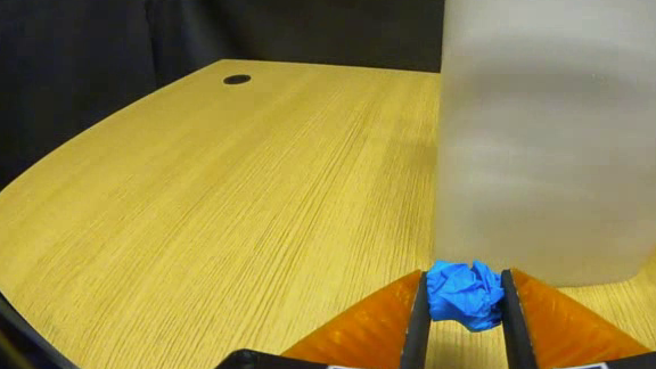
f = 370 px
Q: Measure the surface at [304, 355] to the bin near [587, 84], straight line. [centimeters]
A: 16.5 centimeters.
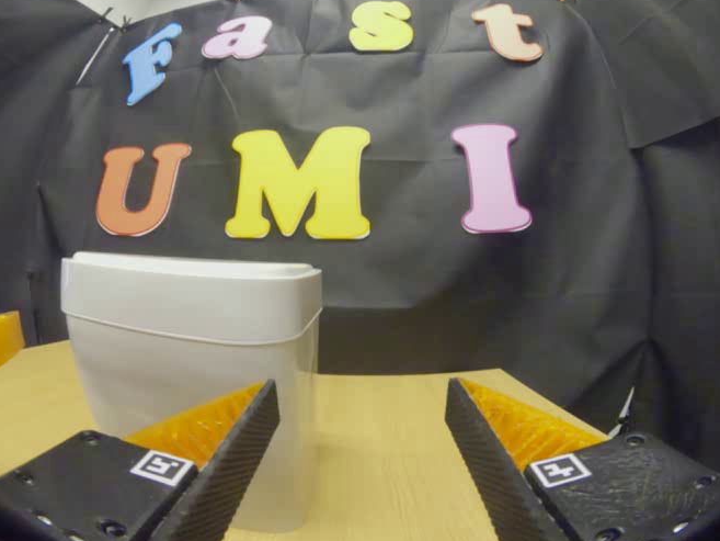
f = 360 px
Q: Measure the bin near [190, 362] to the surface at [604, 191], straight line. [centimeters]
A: 88.8 centimeters.
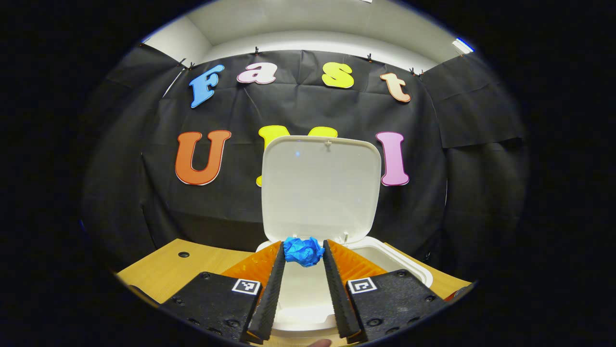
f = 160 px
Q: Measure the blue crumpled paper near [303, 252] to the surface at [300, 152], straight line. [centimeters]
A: 13.7 centimeters.
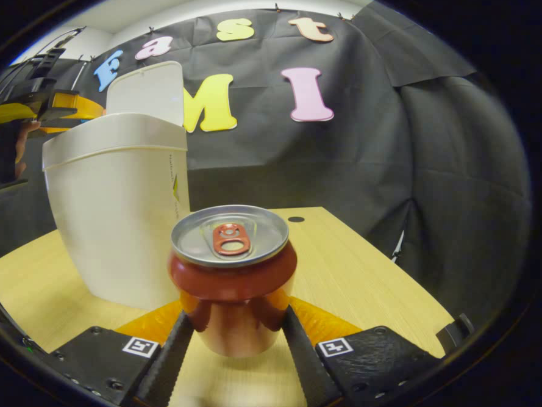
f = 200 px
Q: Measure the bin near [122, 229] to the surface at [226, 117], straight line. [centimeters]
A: 63.1 centimeters.
